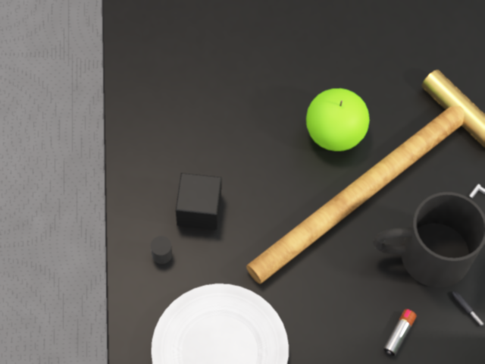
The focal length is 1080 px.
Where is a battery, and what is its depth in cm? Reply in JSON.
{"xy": [399, 332], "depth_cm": 113.1}
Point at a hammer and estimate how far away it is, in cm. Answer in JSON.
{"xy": [377, 174], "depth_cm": 119.6}
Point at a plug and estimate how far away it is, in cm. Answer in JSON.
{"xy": [466, 306], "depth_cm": 115.2}
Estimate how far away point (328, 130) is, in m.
1.187
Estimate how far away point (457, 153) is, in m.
1.239
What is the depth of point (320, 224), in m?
1.171
